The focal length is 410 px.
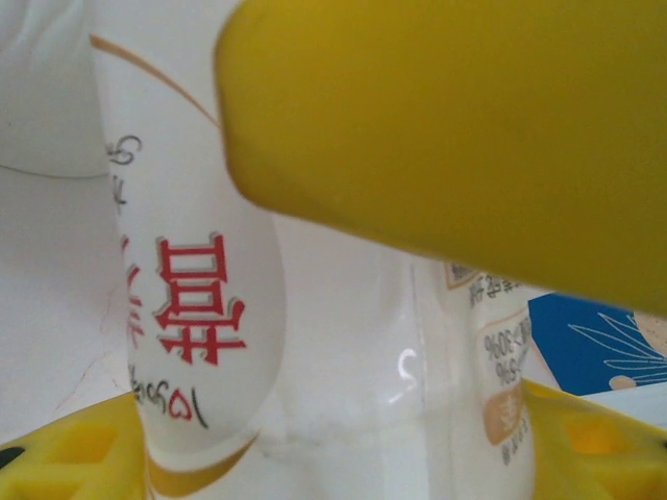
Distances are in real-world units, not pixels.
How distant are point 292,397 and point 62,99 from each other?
0.800ft

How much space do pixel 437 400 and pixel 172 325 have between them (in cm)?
4.0

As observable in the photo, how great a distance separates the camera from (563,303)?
63.0cm

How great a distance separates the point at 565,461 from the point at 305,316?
46mm

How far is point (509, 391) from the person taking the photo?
0.069 metres

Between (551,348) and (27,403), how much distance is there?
0.679 meters

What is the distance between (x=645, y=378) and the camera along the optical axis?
550 mm

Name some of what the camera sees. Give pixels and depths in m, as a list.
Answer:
- bottle (198,313): 0.058 m

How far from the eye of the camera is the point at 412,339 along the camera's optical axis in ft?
0.202

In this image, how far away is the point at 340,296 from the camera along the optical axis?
6.1 cm

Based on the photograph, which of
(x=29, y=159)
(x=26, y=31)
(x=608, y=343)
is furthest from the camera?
(x=608, y=343)

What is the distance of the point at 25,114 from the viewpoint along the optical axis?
22.9 centimetres

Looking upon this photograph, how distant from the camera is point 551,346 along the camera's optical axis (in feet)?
2.147

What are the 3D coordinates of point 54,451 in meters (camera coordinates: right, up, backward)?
(-0.048, -0.035, -0.070)

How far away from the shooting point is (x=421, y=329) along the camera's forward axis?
62mm

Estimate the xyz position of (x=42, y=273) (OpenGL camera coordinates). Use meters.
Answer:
(-0.189, -0.016, -0.262)

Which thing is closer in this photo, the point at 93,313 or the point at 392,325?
the point at 392,325

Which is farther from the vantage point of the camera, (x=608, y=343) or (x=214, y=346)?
(x=608, y=343)
